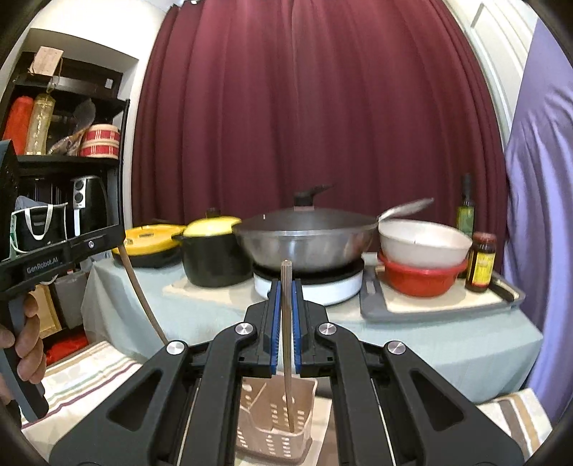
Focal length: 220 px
**Question:** What's the depth of pixel 168,243 in this frame?
**Answer:** 656 mm

**Question:** pixel 405,80 or pixel 288,217 nearer to camera
**Answer:** Pixel 288,217

**Question:** Depth comparison between pixel 186,318 and pixel 408,175: which is farther?
**Answer:** Pixel 408,175

**Question:** Of pixel 268,116 and pixel 354,249, which is a longer way from the camera?
**Answer:** Pixel 268,116

**Question:** dist pixel 408,175 to pixel 354,249?
**Answer:** 510 mm

**Question:** So how far is pixel 186,318 from pixel 168,243?
**Answer:** 311 mm

